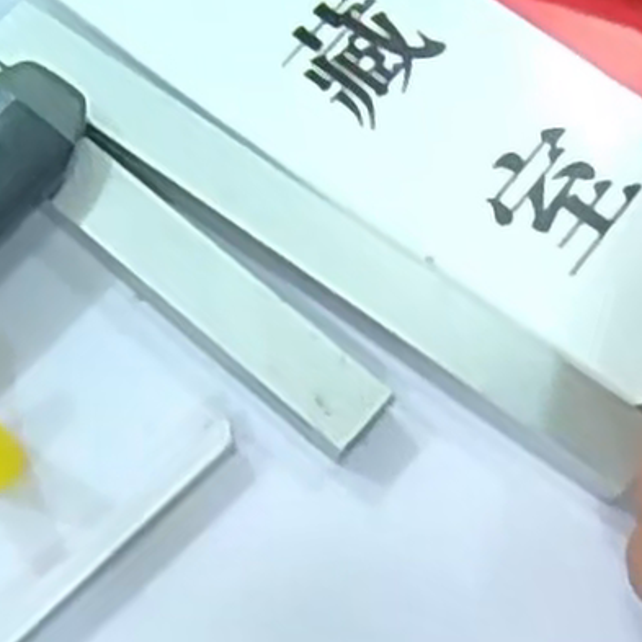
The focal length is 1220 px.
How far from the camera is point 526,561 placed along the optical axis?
1.205ft

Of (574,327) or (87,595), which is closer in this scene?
(87,595)

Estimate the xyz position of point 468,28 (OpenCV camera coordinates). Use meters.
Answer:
(0.051, -0.103, 0.433)

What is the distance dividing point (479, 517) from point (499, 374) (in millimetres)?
43

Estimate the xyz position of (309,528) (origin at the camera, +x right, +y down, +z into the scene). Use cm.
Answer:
(-0.4, 6.2, 36.7)

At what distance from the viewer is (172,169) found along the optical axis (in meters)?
0.388

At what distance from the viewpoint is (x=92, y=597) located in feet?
1.160

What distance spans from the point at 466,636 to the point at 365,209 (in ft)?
0.445

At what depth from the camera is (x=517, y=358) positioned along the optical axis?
1.245 feet

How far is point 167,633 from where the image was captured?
353 mm

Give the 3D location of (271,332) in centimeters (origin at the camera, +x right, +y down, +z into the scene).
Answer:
(-1.5, 0.3, 37.2)

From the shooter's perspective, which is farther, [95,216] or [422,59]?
[422,59]

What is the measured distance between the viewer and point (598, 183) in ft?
1.362

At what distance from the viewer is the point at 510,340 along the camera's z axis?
15.06 inches

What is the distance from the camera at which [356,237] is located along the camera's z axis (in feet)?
1.293

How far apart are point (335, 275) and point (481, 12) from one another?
12.0 cm

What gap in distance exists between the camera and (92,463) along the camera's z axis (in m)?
0.368

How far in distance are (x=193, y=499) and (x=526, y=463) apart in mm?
101

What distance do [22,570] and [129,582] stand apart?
0.032 meters

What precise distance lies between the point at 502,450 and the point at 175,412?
0.100 meters
